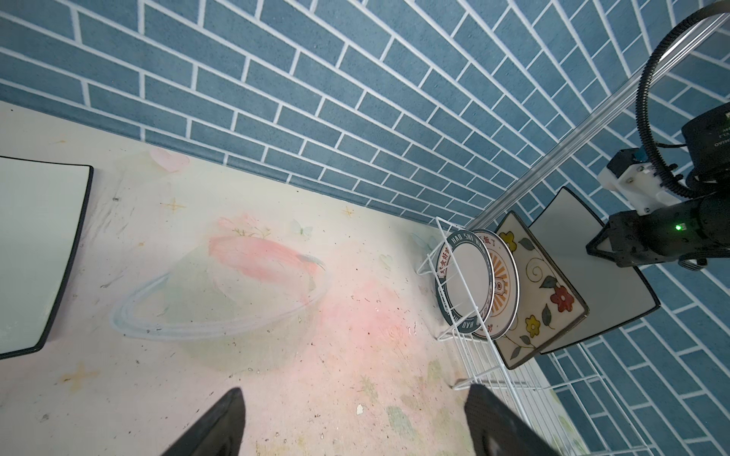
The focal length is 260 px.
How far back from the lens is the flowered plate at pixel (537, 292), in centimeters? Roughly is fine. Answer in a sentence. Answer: The depth of the flowered plate at pixel (537, 292) is 43 cm.
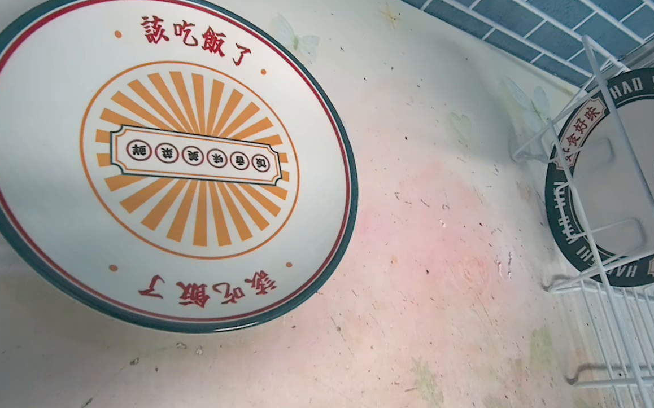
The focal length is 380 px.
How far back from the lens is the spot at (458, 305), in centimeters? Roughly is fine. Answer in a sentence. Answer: The depth of the spot at (458, 305) is 30 cm.
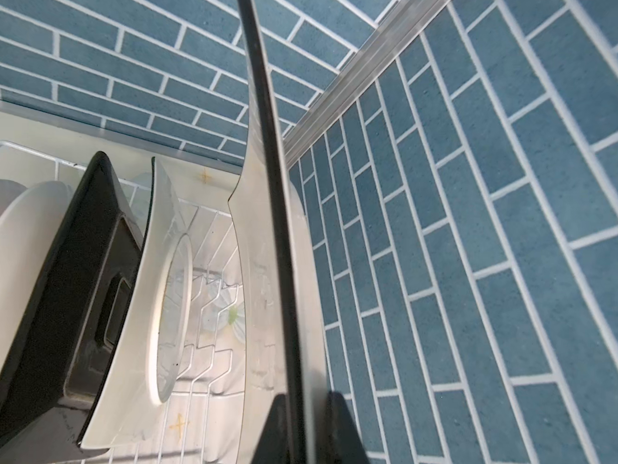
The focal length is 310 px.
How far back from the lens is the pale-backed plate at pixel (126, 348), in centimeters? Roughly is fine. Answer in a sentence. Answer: The depth of the pale-backed plate at pixel (126, 348) is 22 cm.
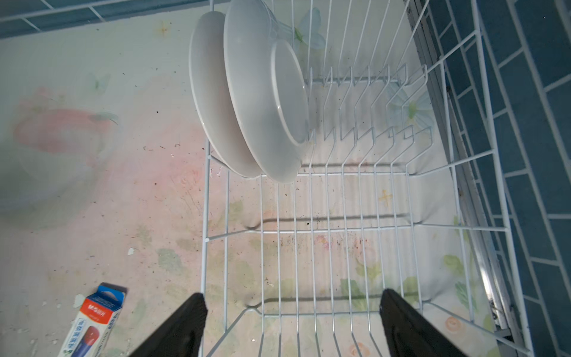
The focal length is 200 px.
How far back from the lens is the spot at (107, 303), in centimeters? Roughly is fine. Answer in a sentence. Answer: The depth of the spot at (107, 303) is 30 cm.
